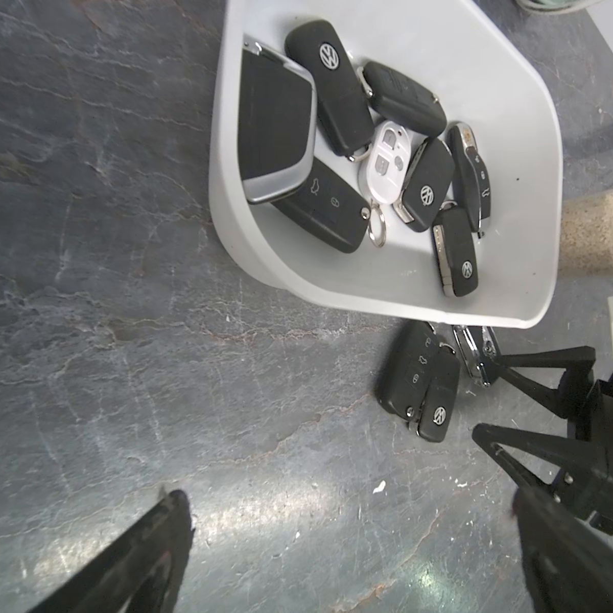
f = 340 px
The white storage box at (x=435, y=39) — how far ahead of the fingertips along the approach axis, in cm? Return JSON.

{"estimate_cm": 19.1}

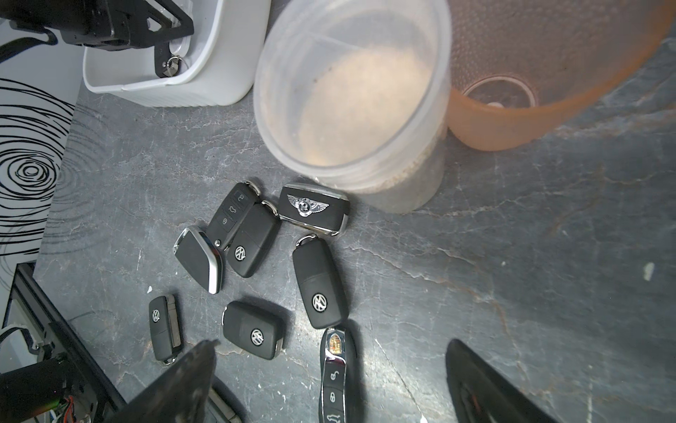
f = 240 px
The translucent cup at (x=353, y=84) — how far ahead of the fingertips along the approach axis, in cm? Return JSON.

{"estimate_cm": 4.1}

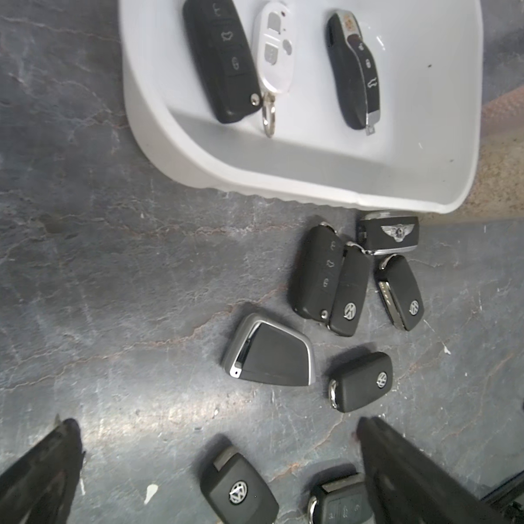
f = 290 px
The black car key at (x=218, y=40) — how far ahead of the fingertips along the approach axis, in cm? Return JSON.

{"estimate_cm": 13.6}

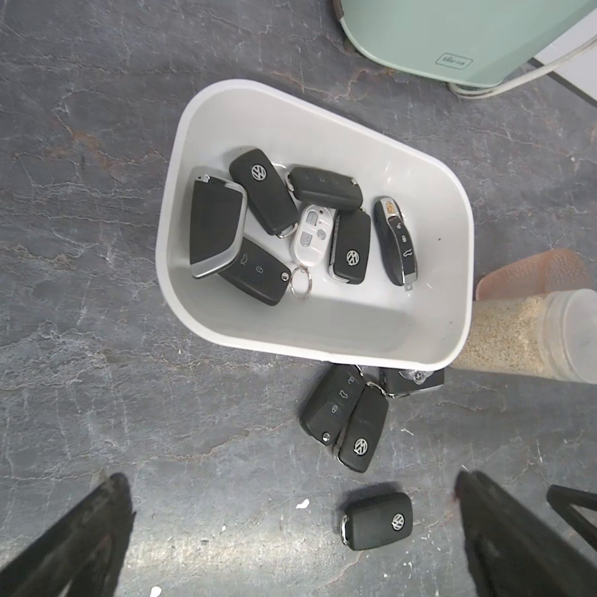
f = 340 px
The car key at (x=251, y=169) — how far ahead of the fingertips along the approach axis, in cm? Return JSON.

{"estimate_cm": 22.3}

